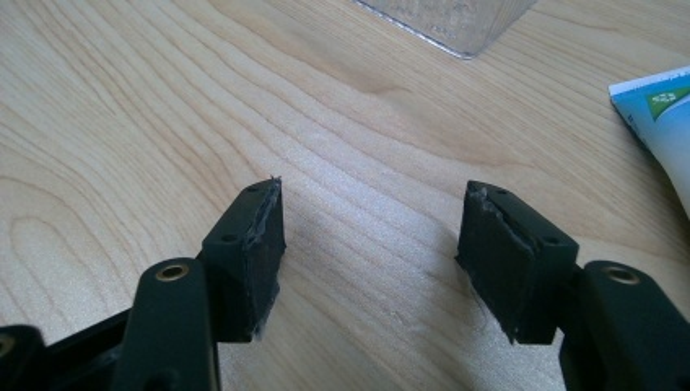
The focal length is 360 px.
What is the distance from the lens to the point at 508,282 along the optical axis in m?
0.073

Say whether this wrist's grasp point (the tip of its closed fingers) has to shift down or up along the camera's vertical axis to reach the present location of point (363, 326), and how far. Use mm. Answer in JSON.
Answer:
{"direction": "down", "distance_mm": 29}

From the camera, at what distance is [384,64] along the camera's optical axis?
148 millimetres

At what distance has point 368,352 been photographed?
94mm

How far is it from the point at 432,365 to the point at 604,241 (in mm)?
68

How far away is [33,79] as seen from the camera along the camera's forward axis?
5.62 inches

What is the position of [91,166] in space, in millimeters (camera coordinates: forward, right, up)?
(122, -88, 10)

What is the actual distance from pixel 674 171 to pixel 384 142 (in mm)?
89

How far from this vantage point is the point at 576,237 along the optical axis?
11.0 cm

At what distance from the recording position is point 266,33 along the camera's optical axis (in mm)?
157

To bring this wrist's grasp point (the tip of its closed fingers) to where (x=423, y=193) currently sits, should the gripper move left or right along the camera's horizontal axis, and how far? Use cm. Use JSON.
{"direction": "right", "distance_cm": 1.8}

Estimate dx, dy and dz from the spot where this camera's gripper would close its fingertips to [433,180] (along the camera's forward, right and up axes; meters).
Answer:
(0.008, 0.021, 0.012)

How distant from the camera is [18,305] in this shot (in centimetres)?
9.9

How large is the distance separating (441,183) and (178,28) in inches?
5.32

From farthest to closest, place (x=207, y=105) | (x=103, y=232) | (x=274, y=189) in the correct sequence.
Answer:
(x=207, y=105) → (x=103, y=232) → (x=274, y=189)

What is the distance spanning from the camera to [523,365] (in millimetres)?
92

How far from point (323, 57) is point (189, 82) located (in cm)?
5.5

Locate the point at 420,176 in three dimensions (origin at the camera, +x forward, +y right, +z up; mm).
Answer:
(121, 26, 6)

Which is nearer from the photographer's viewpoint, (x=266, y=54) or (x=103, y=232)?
(x=103, y=232)

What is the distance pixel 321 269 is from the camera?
0.105 metres

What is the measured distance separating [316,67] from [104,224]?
96 mm

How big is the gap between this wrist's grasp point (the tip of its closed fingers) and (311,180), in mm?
24

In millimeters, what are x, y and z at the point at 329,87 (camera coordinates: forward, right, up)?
(141, -6, 43)

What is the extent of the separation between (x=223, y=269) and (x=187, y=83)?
0.103 metres

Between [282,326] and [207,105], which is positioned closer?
[282,326]

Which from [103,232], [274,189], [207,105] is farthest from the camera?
[207,105]

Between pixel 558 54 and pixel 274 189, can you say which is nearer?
pixel 274 189
